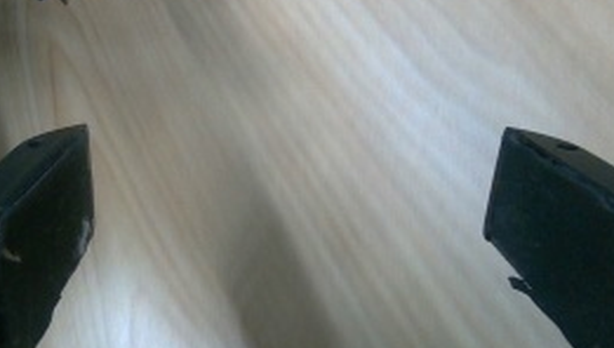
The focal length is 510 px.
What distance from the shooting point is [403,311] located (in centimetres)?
13.8

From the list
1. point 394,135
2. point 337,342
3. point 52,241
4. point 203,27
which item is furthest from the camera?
point 203,27

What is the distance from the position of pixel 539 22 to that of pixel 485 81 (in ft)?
0.092

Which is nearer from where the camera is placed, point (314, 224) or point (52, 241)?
point (52, 241)

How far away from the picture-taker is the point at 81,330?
0.143 metres

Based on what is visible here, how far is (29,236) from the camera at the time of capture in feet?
0.216

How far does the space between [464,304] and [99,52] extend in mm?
150

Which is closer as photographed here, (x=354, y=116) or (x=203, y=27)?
(x=354, y=116)

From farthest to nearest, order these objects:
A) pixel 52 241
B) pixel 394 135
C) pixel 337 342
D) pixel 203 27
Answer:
pixel 203 27
pixel 394 135
pixel 337 342
pixel 52 241

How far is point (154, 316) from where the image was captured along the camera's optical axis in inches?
5.63

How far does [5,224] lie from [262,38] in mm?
132

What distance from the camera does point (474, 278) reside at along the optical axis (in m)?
0.140

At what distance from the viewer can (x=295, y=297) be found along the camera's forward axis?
0.142 meters

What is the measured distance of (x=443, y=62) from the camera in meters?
0.166

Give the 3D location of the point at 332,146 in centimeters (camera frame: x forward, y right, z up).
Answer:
(15.8, 0.7, 0.8)

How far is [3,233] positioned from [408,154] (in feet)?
0.385

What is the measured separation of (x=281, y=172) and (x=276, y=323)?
4.4 centimetres

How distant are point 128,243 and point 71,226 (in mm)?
76

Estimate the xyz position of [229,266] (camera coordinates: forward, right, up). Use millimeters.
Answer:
(147, -22, -26)

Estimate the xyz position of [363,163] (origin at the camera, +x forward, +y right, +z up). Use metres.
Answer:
(0.155, 0.016, 0.003)

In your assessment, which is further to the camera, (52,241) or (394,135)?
(394,135)

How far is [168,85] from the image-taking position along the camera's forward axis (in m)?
0.174

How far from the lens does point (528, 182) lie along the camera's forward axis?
8.8 centimetres
